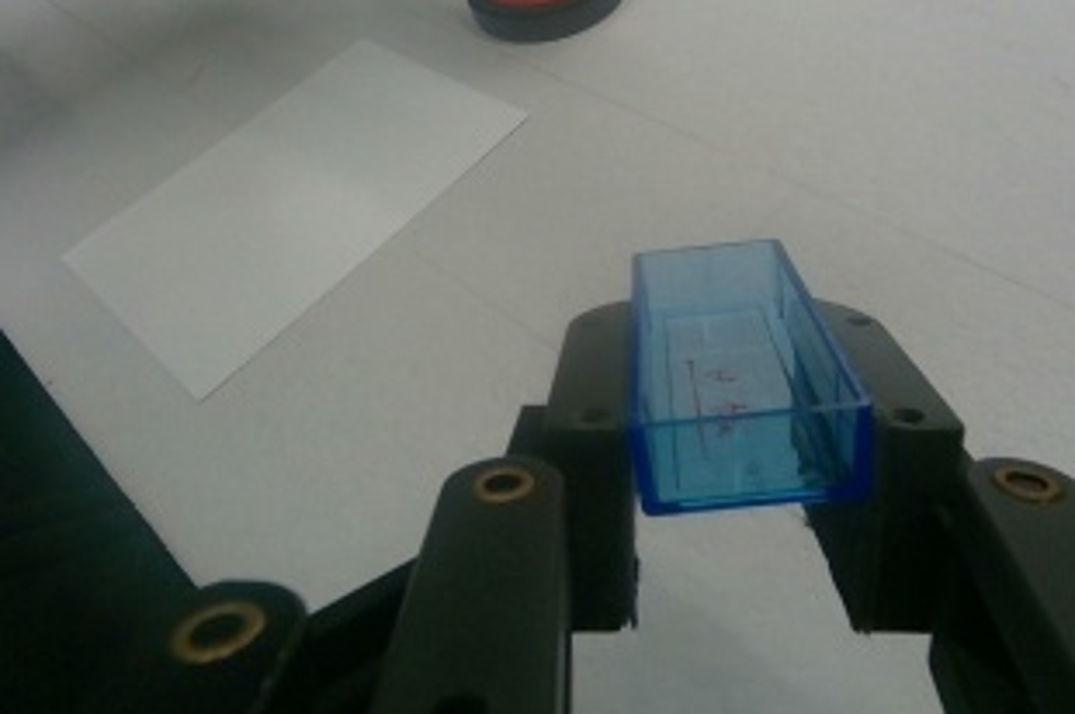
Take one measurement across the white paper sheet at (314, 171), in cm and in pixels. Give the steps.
Physical size ≈ 14.5 cm
Opposite edges: (133, 327), (433, 70)
Apparent size = √((433 − 133)² + (327 − 70)²) = 395 px
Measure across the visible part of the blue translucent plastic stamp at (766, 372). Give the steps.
Physical size ≈ 2.3 cm
Opposite edges: (635, 382), (846, 367)
Apparent size = √((846 − 635)² + (382 − 367)²) = 212 px
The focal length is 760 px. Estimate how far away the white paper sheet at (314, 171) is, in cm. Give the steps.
Distance = focal length × physical size / apparent size = 760 × 14.5 / 395 = 27.9 cm
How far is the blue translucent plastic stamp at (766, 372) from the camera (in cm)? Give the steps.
Distance = focal length × physical size / apparent size = 760 × 2.3 / 212 = 8.2 cm
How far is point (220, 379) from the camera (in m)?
0.231
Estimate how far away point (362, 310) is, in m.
0.239
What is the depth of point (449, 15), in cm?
32.9
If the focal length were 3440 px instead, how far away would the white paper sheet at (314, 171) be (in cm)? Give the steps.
Distance = focal length × physical size / apparent size = 3440 × 14.5 / 395 = 126.3 cm
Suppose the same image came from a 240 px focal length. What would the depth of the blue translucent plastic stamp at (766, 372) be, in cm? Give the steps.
Distance = focal length × physical size / apparent size = 240 × 2.3 / 212 = 2.6 cm
